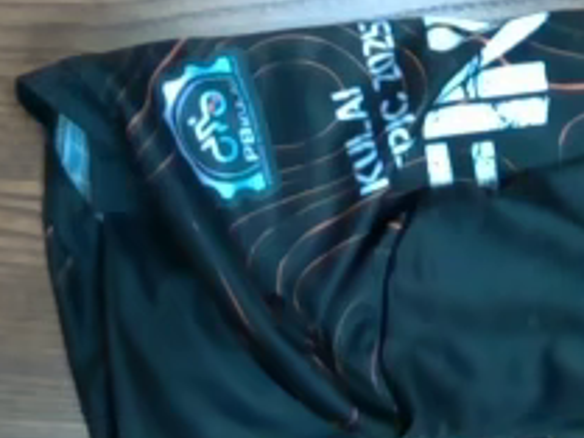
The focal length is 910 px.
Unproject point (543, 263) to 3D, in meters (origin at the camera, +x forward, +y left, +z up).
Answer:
(0.352, -0.096, -0.017)

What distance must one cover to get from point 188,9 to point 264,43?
1.30 inches

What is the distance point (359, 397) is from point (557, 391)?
7.8cm

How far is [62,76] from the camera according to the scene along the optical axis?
0.338 m

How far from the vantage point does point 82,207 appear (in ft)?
1.143

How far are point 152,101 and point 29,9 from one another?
62 millimetres

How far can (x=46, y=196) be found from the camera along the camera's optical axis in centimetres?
35.0

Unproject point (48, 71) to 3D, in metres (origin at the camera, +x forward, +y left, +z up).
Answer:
(0.339, 0.092, 0.056)

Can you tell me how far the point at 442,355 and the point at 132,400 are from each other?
119 millimetres

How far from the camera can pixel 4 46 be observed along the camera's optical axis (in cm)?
34.3

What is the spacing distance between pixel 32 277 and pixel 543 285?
7.83 inches

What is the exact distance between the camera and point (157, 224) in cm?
34.8

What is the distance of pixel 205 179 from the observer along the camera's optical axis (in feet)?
1.101

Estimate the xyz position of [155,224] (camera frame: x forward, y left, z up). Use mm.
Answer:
(348, 53, -2)

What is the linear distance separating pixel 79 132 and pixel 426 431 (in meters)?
0.174

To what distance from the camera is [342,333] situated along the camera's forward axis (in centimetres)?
34.0

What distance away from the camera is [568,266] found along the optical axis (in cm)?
35.4

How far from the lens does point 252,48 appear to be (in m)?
0.343
